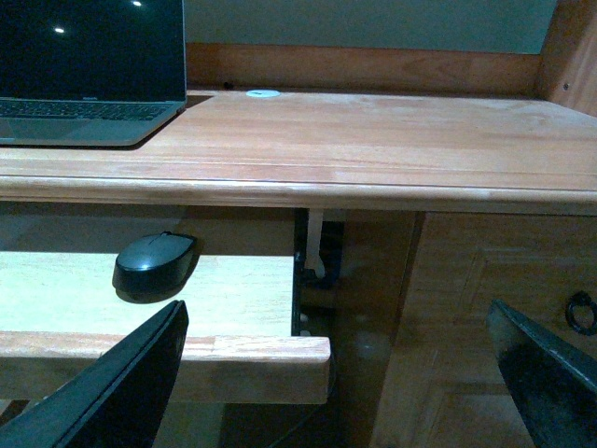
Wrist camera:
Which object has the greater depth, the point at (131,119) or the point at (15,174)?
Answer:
point at (131,119)
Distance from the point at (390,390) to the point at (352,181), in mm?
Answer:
321
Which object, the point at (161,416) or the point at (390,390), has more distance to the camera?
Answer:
point at (390,390)
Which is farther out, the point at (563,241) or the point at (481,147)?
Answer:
point at (481,147)
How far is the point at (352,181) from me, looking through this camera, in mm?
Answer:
341
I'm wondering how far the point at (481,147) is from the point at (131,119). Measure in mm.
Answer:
447
